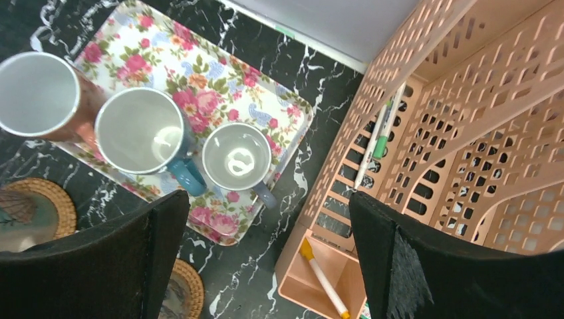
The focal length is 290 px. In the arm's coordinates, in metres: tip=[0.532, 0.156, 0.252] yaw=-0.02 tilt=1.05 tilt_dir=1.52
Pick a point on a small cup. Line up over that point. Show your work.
Small cup: pixel (235, 152)
Going straight down, the gripper lands at: (264, 204)
Gap right in the image ~ -0.036 m
Gap up in the image ~ 0.067 m
Image right, in the arm's axes = (cos(yaw), sin(yaw)) = (cos(-0.02), sin(-0.02)) = (1.000, -0.020)
Image up, in the arm's axes = (-sin(yaw), cos(yaw)) = (0.020, 1.000)
Move = gap right * image right + gap up * image up = -0.036 * (1.000, -0.020) + 0.067 * (0.020, 1.000) = (-0.035, 0.068) m
New position = tip + move = (0.532, 0.156) + (-0.035, 0.068) = (0.497, 0.224) m
Distance to move = sqrt((-0.035)**2 + 0.068**2) = 0.076 m
Lined up to begin with (within 0.02 m)? 0.076 >= 0.02, so no
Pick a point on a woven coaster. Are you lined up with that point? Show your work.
Woven coaster: pixel (40, 186)
Going straight down, the gripper lands at: (264, 204)
Gap right in the image ~ -0.276 m
Gap up in the image ~ 0.024 m
Image right, in the arm's axes = (cos(yaw), sin(yaw)) = (cos(-0.02), sin(-0.02)) = (1.000, -0.020)
Image up, in the arm's axes = (-sin(yaw), cos(yaw)) = (0.020, 1.000)
Move = gap right * image right + gap up * image up = -0.276 * (1.000, -0.020) + 0.024 * (0.020, 1.000) = (-0.276, 0.030) m
New position = tip + move = (0.532, 0.156) + (-0.276, 0.030) = (0.256, 0.186) m
Distance to move = sqrt((-0.276)**2 + 0.030**2) = 0.278 m
Lined up (within 0.02 m)? 0.278 >= 0.02, so no
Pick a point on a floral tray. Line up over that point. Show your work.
Floral tray: pixel (143, 51)
Going straight down, the gripper lands at: (264, 204)
Gap right in the image ~ -0.161 m
Gap up in the image ~ 0.204 m
Image right, in the arm's axes = (cos(yaw), sin(yaw)) = (cos(-0.02), sin(-0.02)) = (1.000, -0.020)
Image up, in the arm's axes = (-sin(yaw), cos(yaw)) = (0.020, 1.000)
Move = gap right * image right + gap up * image up = -0.161 * (1.000, -0.020) + 0.204 * (0.020, 1.000) = (-0.157, 0.207) m
New position = tip + move = (0.532, 0.156) + (-0.157, 0.207) = (0.375, 0.363) m
Distance to move = sqrt((-0.157)**2 + 0.207**2) = 0.260 m
Lined up to begin with (within 0.02 m)? 0.260 >= 0.02, so no
